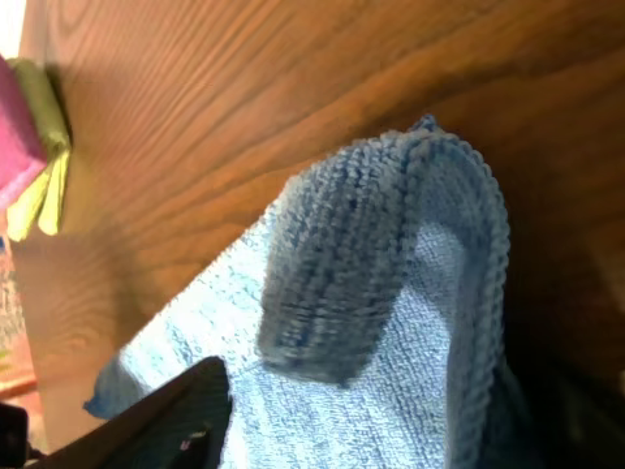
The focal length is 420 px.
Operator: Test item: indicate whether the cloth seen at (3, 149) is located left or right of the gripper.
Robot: left
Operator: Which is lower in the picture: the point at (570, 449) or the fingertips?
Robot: the point at (570, 449)
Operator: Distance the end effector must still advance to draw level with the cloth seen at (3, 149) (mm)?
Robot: 266 mm
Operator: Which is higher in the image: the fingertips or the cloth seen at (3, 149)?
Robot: the cloth seen at (3, 149)
